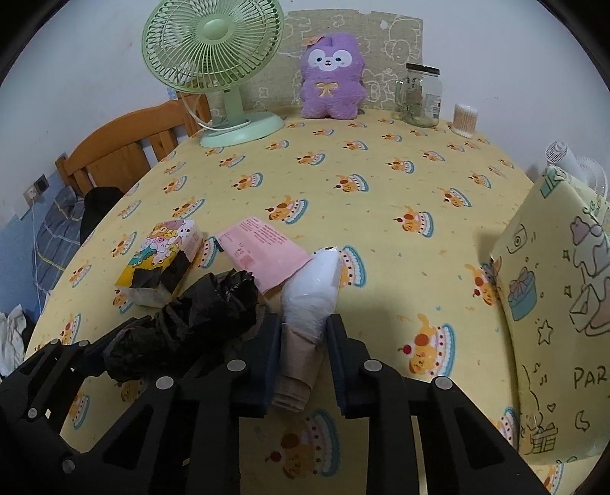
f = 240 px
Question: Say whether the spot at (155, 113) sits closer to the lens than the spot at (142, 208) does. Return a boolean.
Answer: False

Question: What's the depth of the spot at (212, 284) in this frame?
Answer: 11.6 centimeters

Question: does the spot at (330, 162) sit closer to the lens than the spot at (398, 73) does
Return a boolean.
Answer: True

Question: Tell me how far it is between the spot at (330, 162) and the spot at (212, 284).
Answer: 22.6 centimeters

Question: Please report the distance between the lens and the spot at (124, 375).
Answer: 8.7 centimeters

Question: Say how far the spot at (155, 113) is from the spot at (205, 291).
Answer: 71.2 centimeters

